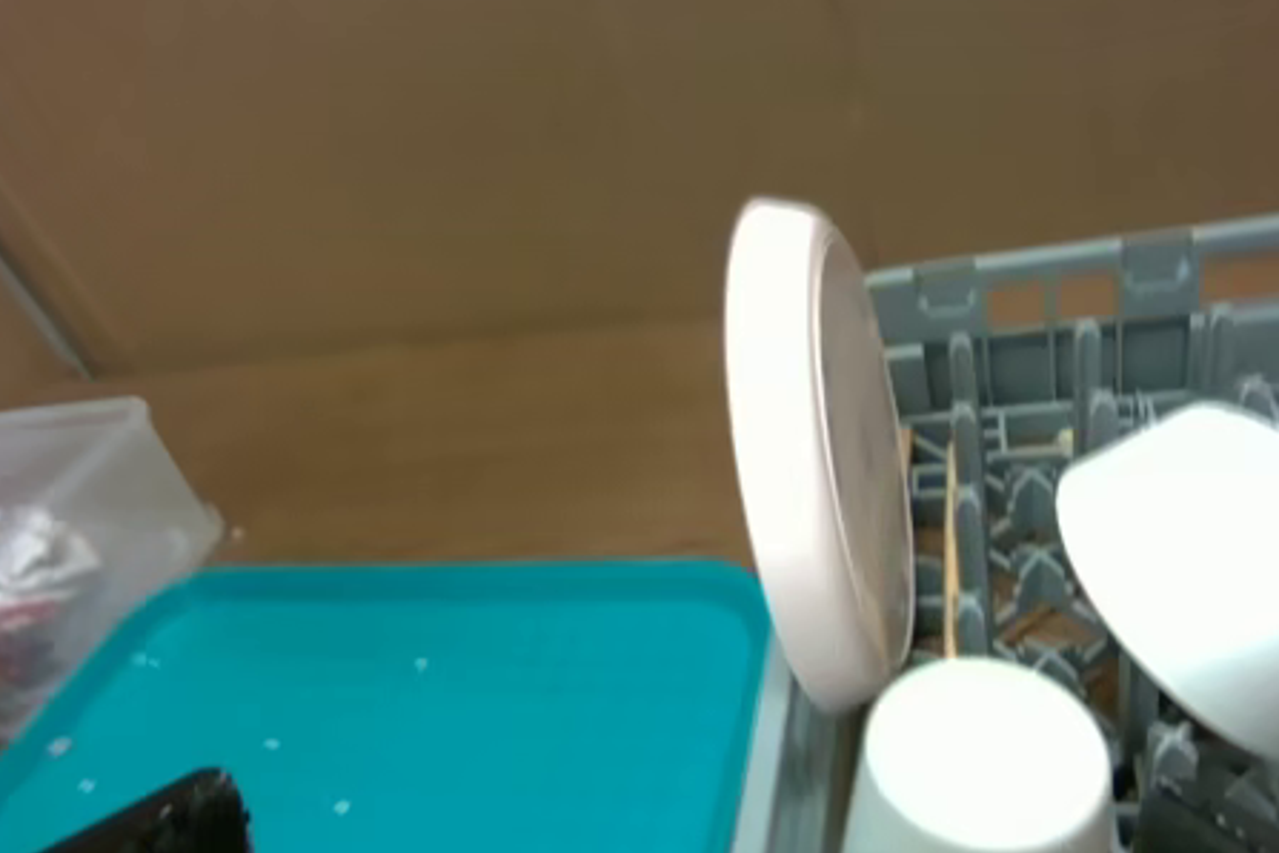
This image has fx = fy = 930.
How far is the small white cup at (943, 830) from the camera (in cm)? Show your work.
Real span ≈ 5.9 cm
Opposite edges: (848, 826), (1108, 837)
Apparent span = √((1108 − 848)² + (837 − 826)²) = 260 px
Depth = focal length × real span ÷ apparent span = 930 × 5.9 ÷ 260 = 21.1 cm
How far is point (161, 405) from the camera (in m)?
0.858
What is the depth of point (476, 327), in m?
0.784
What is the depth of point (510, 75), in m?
0.633
